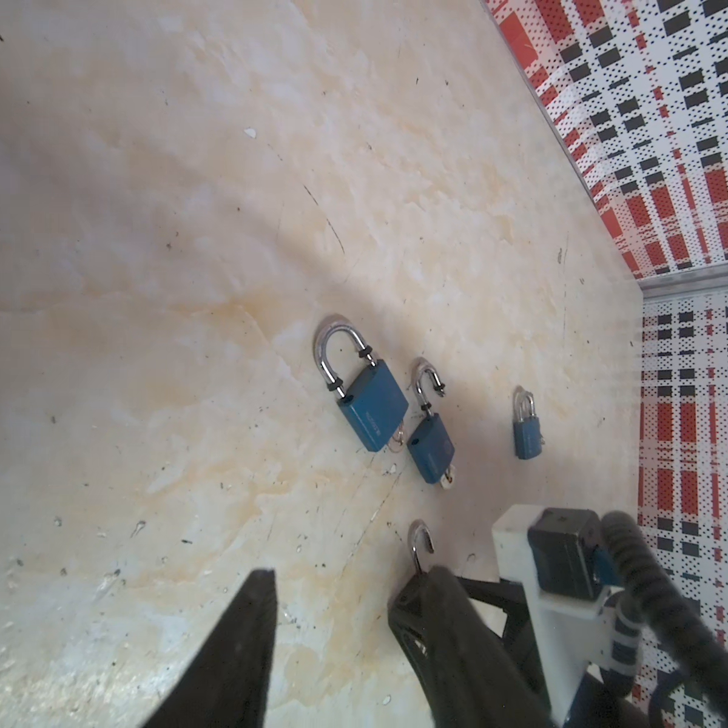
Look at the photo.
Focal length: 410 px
### To keep clear of the dark grey padlock at x=528, y=433, should the operator jog the gripper to the right or left, as seen in the camera image?
Left.

### If we want the dark grey padlock at x=528, y=433 and the silver shackle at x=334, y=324 less likely to touch, which way should the dark grey padlock at x=528, y=433 be nudged sideways in the picture, right or left?
Right.

### In 'the silver shackle is ___ the camera than the dark grey padlock at x=528, y=433', which phrase, closer to or farther from, would make the sentence right?
Closer to.

### Would a depth camera at this viewpoint give the silver shackle a greater depth reading than the dark grey padlock at x=528, y=433?
No.

